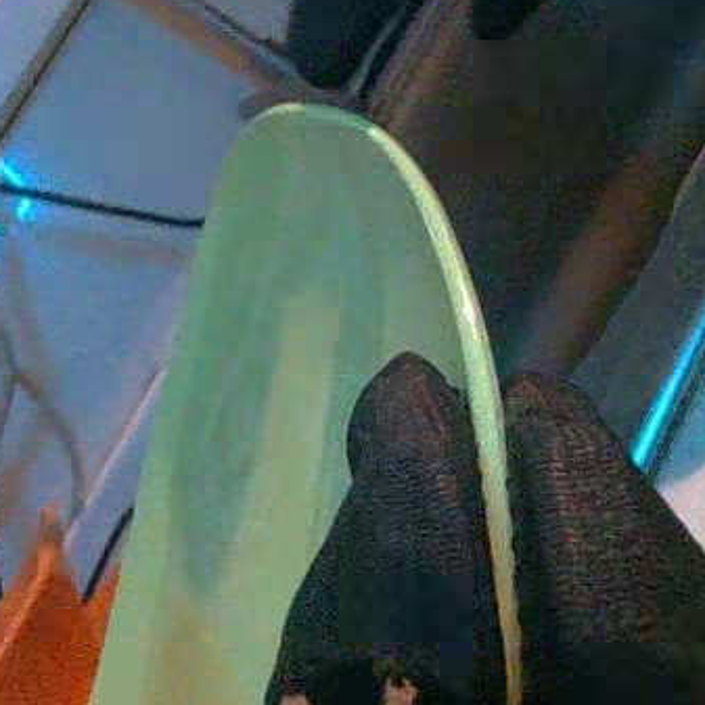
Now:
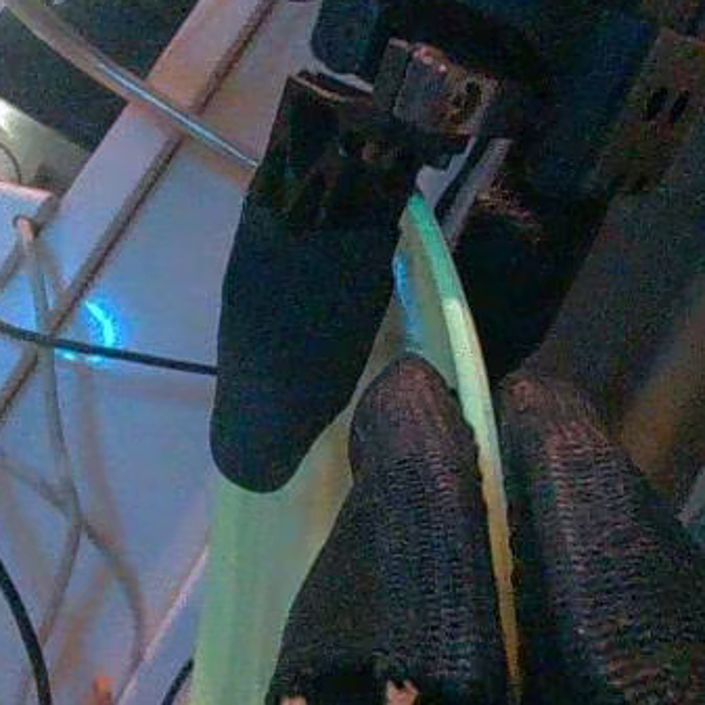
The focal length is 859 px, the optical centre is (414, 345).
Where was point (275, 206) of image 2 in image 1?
moved
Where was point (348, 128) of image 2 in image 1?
moved
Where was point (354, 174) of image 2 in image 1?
moved
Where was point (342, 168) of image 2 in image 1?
moved
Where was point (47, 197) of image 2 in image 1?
out of view
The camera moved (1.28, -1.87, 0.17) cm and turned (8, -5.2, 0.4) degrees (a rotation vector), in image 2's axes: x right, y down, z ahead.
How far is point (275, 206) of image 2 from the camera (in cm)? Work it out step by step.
Same point in image 1: it moved, so can't triangulate
Depth ≈ 14.5 cm
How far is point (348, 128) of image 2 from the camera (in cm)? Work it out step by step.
Same point in image 1: it moved, so can't triangulate
Depth ≈ 12.5 cm
